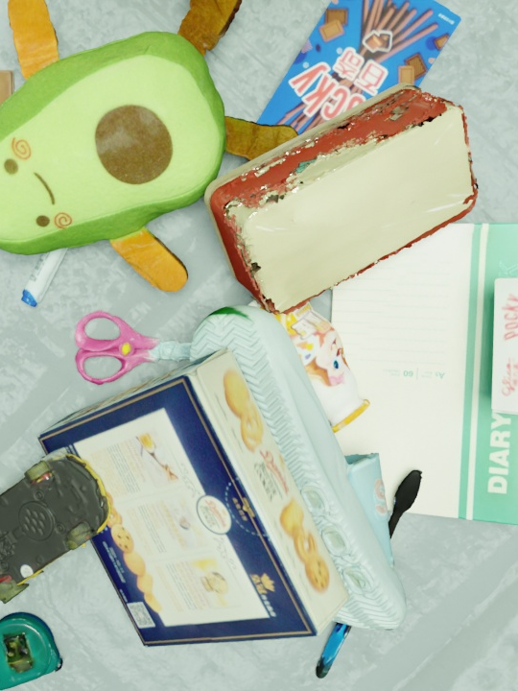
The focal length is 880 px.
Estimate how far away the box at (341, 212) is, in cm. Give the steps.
Opposite edges: (227, 255), (467, 129)
Actual span ≈ 17.9 cm
Span in the image = √((467 - 227)² + (255 - 129)²) = 271 px
Distance = focal length × actual span / span in the image = 880 × 17.9 / 271 = 58.1 cm
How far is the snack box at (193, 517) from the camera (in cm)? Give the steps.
Opposite edges: (183, 367), (313, 636)
Actual span ≈ 20.4 cm
Span in the image = √((313 - 183)² + (636 - 367)²) = 299 px
Distance = focal length × actual span / span in the image = 880 × 20.4 / 299 = 60.0 cm
